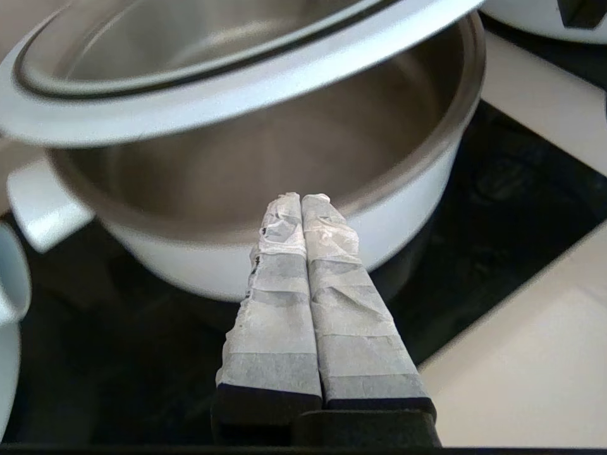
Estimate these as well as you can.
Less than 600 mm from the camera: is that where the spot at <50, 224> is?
yes
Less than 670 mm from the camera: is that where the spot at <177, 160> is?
yes
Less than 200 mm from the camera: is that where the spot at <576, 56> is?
no
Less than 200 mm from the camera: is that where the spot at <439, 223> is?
no
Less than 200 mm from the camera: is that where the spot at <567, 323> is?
no
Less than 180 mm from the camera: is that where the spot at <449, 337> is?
no
